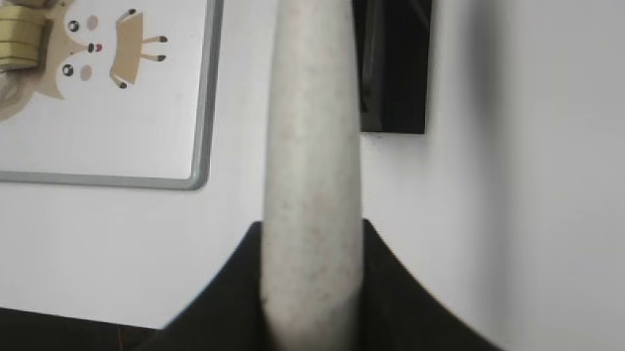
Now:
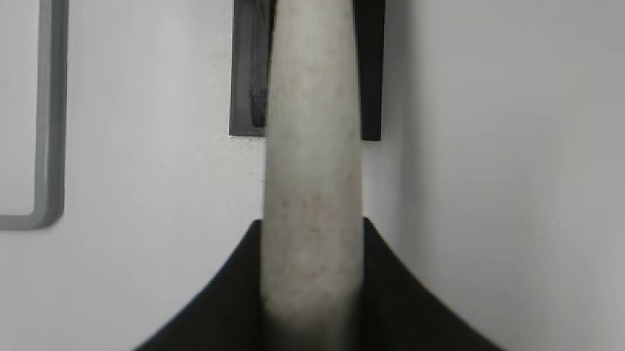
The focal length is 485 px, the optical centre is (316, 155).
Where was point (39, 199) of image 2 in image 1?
[193, 169]
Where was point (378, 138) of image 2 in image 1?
[423, 132]
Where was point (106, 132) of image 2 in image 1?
[238, 127]
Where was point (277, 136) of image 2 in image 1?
moved
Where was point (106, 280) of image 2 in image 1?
[232, 227]
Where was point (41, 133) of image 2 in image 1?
[197, 126]
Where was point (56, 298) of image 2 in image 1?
[199, 239]
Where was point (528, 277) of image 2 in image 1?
[542, 237]
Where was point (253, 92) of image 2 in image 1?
hidden
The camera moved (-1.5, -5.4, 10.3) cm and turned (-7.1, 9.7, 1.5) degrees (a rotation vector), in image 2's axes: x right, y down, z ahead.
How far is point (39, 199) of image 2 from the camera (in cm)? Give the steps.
Same point in image 1: (193, 169)
Lens distortion: small
Corrected for the turn = (193, 169) rotated by (7.1, -9.7, -1.5) degrees = (100, 112)
Parallax in y = 112 - 199 = -87 px
Pixels from centre = 112 - 155 = -43 px
Depth = (focal length * move down - pixels from centre * move ahead) / parallax = (485 * (-5.4) - (-43) * 10.3) / (-87) = (-2619 - (-442.9)) / (-87) = -2176.1 / (-87) = 25.0 cm
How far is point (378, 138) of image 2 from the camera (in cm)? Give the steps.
Same point in image 1: (423, 132)
Lens distortion: small
Corrected for the turn = (423, 132) rotated by (7.1, -9.7, -1.5) degrees = (339, 70)
Parallax in y = 70 - 138 = -68 px
Pixels from centre = 70 - 155 = -85 px
Depth = (focal length * move down - pixels from centre * move ahead) / parallax = (485 * (-5.4) - (-85) * 10.3) / (-68) = (-2619 - (-875.5)) / (-68) = -1743.5 / (-68) = 25.6 cm
